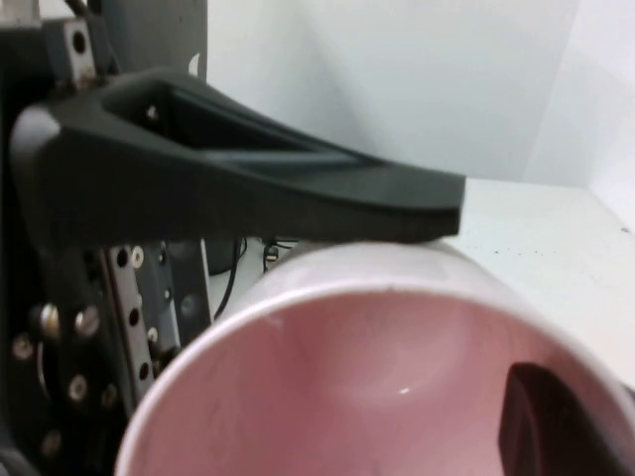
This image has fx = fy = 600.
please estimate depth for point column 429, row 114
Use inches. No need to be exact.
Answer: 46 in
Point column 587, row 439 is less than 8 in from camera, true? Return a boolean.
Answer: true
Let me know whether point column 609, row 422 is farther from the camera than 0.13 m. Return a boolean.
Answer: false
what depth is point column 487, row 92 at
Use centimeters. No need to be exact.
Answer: 114 cm
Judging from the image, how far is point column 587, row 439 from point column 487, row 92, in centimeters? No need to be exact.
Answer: 114 cm
